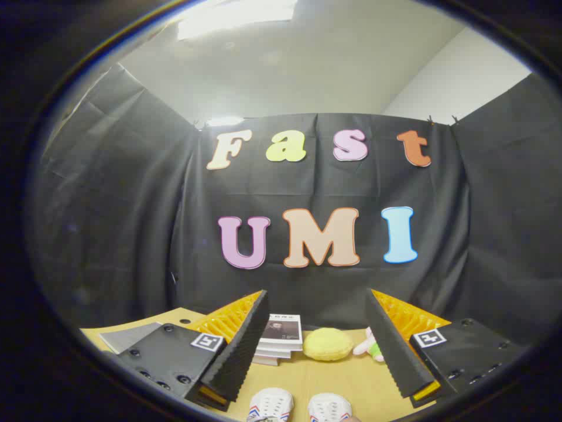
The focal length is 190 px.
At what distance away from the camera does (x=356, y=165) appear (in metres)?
0.869

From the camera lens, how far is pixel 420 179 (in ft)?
2.489

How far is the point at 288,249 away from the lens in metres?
0.875

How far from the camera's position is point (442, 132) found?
74.7 centimetres

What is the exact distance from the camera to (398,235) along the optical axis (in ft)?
2.405

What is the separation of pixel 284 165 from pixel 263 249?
1.635 feet

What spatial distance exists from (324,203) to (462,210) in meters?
0.723

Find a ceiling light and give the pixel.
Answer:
(233,17)

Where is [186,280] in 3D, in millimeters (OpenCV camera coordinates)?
(-570, 441, 954)

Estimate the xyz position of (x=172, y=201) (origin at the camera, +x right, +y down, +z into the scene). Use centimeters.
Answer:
(-67.3, -7.3, 104.6)

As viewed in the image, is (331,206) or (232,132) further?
(232,132)

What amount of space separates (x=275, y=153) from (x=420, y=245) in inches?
35.91

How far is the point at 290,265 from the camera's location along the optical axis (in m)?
0.852

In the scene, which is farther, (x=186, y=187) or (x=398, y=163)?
(x=186, y=187)

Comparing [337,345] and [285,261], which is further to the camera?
[285,261]

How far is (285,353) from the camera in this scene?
393mm

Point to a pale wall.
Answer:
(455,76)

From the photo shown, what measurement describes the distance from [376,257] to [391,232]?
5.85 inches

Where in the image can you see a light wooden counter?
(303, 375)

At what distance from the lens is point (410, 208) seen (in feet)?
2.434
